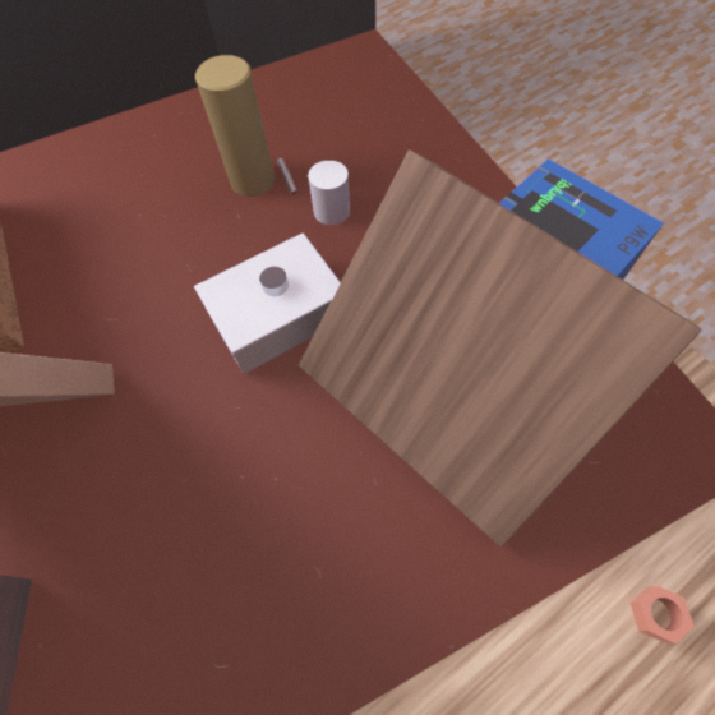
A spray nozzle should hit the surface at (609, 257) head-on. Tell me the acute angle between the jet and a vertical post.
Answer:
0 degrees.
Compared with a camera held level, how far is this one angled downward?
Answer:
62 degrees.
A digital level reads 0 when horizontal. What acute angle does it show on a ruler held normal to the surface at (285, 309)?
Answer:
90 degrees.
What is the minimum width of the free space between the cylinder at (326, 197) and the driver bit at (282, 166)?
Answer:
1.7 cm.
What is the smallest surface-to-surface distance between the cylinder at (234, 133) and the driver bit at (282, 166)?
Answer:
0.5 cm.
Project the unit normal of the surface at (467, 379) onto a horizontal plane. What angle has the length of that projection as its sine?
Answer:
47 degrees.
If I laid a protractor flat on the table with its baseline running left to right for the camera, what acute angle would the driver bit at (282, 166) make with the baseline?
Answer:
69 degrees.
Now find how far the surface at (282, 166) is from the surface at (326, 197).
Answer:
6.4 cm.
